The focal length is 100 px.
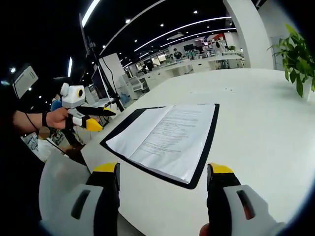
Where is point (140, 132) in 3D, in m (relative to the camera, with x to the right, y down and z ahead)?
(-0.077, 0.045, 0.384)

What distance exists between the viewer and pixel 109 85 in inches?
27.85

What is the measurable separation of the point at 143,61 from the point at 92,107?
5.739 metres

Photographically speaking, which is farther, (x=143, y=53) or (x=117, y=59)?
(x=143, y=53)

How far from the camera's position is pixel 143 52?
4.962 meters

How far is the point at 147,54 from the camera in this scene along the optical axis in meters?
5.089

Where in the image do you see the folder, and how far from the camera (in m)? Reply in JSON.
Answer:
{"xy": [167, 133], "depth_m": 0.317}

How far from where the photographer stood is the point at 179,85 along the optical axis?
2.504 ft

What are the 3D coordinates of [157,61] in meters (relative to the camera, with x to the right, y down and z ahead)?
(-0.207, -3.287, 5.110)

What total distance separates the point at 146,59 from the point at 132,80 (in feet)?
8.606

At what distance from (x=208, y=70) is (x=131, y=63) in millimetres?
4566

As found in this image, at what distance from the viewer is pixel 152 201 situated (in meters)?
0.161

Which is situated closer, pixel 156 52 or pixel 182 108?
pixel 182 108

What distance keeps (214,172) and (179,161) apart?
152mm

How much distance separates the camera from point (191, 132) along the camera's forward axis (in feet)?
0.918

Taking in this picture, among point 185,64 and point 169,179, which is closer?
point 169,179

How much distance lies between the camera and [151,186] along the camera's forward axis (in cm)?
19.4

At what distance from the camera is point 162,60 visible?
5173 mm
